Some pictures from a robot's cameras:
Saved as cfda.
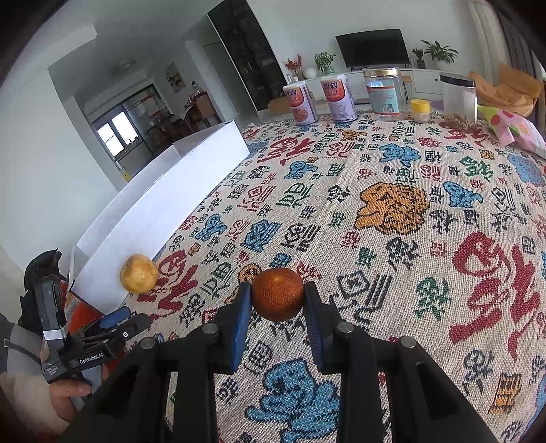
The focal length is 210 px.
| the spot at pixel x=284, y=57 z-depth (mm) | 2252 |
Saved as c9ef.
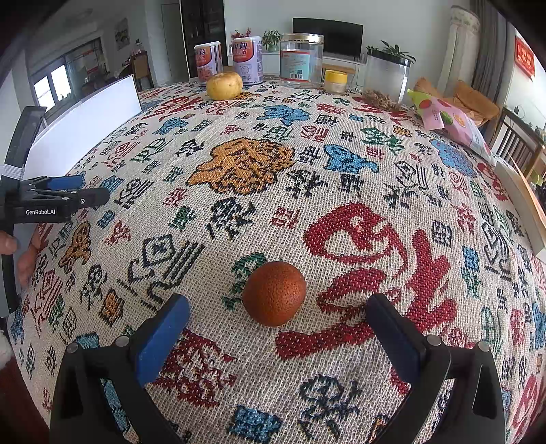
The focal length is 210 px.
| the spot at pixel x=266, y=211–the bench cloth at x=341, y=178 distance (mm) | 67 |
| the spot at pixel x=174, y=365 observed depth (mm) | 88 |
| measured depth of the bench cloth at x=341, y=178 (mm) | 161 |
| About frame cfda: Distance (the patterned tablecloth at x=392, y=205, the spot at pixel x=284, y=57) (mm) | 3247 |
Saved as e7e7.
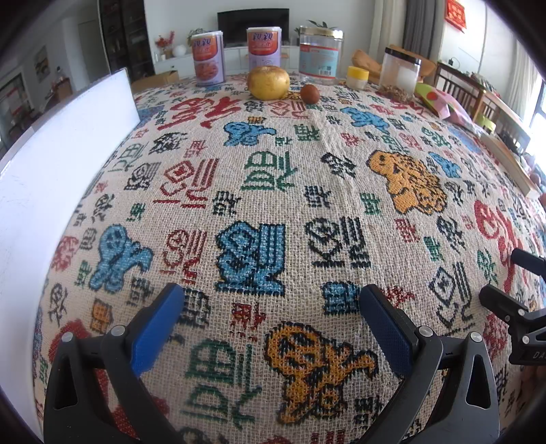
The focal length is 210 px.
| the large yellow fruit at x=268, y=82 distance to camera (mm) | 245 |
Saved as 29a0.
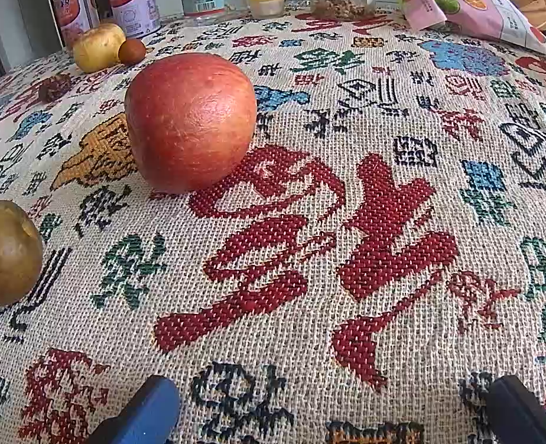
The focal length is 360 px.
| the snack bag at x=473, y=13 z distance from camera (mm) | 314 |
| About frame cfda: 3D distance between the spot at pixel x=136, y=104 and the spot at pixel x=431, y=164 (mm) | 6172 |
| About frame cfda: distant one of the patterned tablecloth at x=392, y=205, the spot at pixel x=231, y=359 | patterned tablecloth at x=392, y=205 |
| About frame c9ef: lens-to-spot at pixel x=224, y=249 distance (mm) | 132 |
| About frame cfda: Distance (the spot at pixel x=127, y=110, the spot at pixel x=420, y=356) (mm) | 6161 |
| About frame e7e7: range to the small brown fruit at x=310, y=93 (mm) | 254 |
